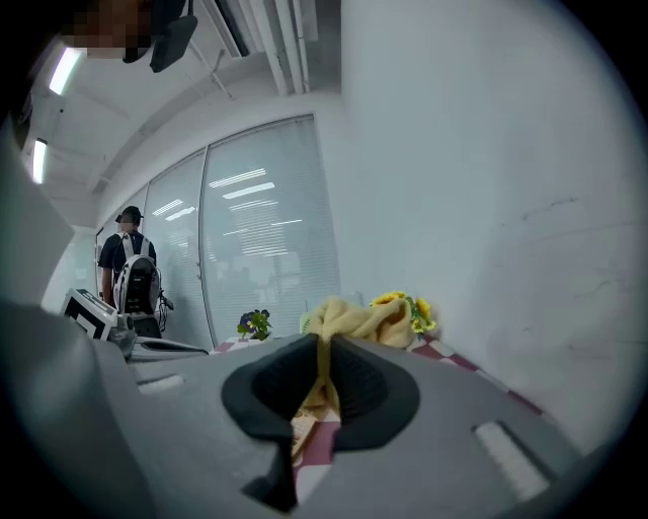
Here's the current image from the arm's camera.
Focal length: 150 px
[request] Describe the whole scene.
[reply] A wide fisheye view shows a dark gripper holding a yellowish cloth above a red and white checkered surface, with flowers nearby. Behind it are a white wall and large glass panels with blinds. A person in a dark cap wearing a white pack stands on the left with their back to the camera.
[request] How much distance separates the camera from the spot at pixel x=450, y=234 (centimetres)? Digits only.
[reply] 31.0
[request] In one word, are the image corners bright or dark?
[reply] Dark
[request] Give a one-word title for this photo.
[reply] Gripper
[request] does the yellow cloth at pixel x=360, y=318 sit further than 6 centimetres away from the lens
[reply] Yep
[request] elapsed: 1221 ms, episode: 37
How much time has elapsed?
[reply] The elapsed time is 1221 ms.
